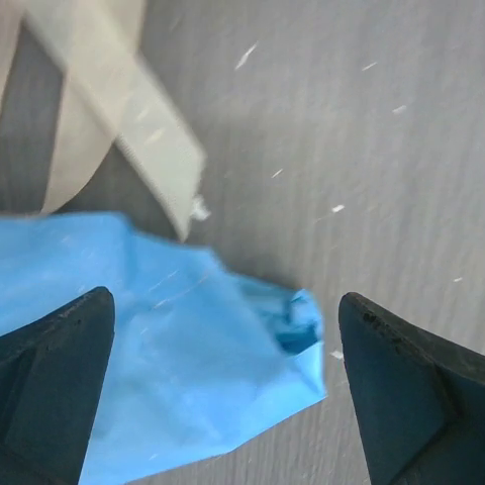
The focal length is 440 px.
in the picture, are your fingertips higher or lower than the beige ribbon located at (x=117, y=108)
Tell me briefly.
In the picture, the fingertips appear lower than the beige ribbon located at (x=117, y=108).
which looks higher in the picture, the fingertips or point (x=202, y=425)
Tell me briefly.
In the picture, the fingertips appear higher than point (x=202, y=425).
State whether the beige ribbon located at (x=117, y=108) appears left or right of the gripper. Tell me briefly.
From the hand's current position, the beige ribbon located at (x=117, y=108) is to the left.
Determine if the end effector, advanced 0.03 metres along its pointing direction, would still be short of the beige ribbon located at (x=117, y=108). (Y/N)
Y.
